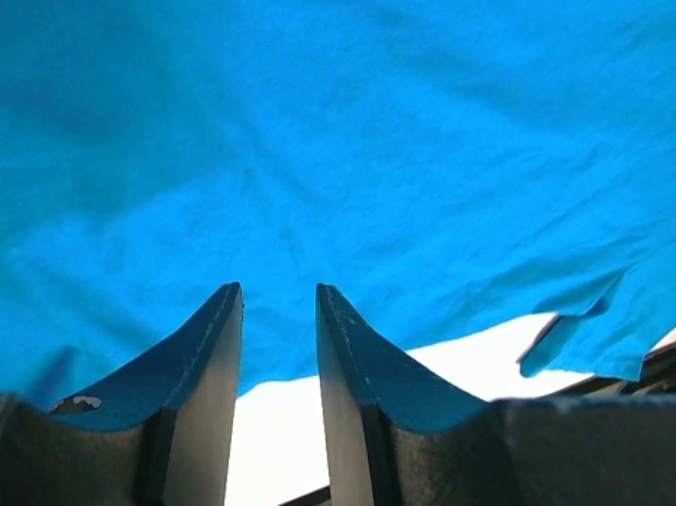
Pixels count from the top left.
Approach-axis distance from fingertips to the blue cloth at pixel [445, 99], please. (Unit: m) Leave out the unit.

0.09

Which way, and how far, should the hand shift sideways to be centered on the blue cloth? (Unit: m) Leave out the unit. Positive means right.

0.06

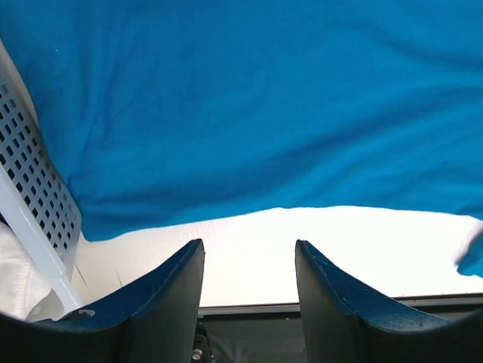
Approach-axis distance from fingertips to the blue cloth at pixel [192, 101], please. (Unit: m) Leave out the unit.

0.15

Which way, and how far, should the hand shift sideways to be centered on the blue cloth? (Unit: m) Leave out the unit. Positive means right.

-0.04

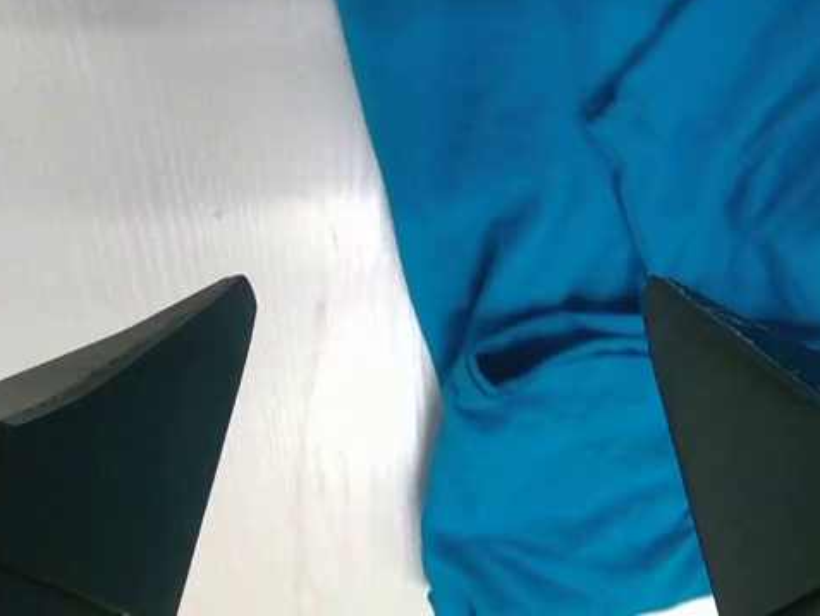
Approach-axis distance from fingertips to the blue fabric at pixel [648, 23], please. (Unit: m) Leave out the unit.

0.10

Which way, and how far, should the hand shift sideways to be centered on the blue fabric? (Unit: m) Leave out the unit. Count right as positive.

0.06

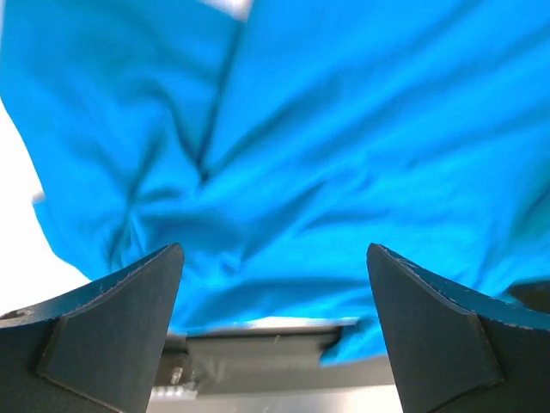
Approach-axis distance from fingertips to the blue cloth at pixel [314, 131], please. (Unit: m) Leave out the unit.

0.10

